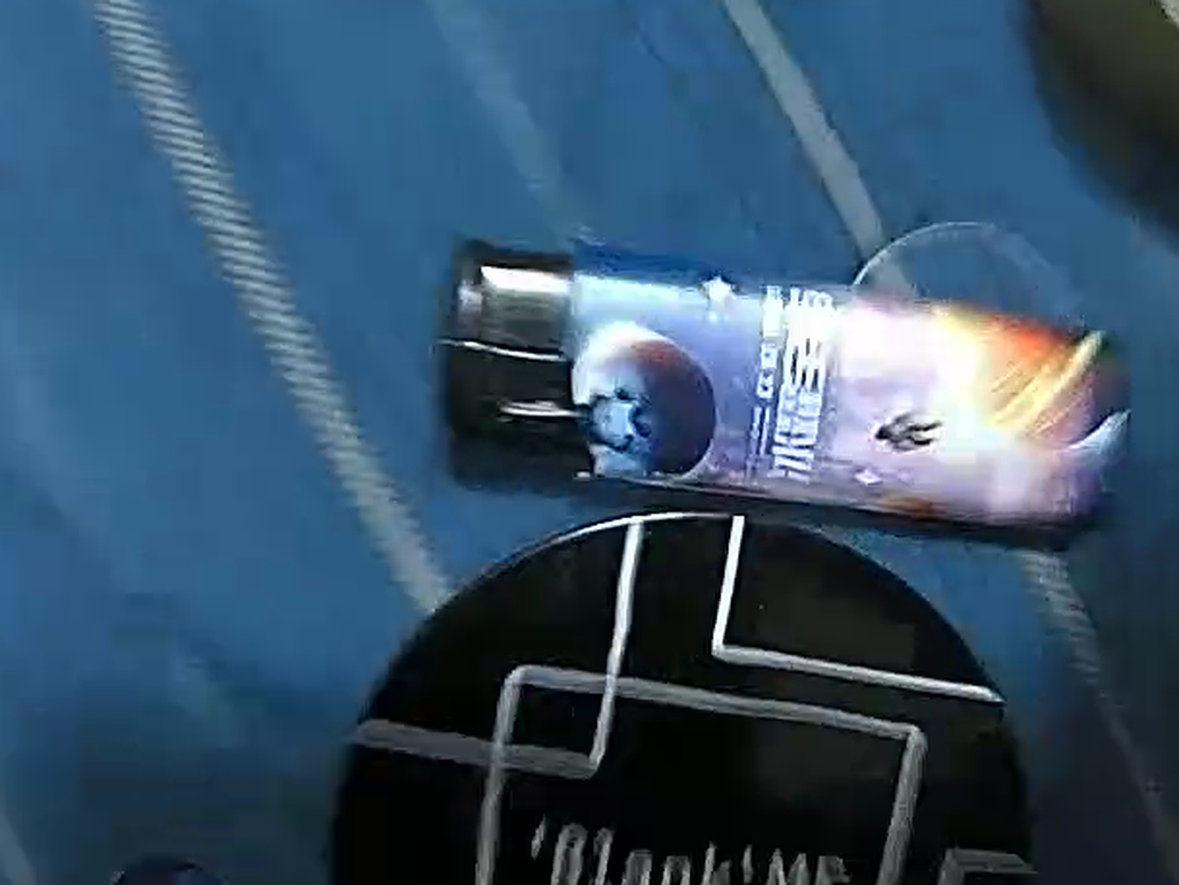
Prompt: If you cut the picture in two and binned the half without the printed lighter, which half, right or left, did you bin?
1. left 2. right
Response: 1

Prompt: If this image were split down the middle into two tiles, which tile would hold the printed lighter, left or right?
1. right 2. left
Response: 1

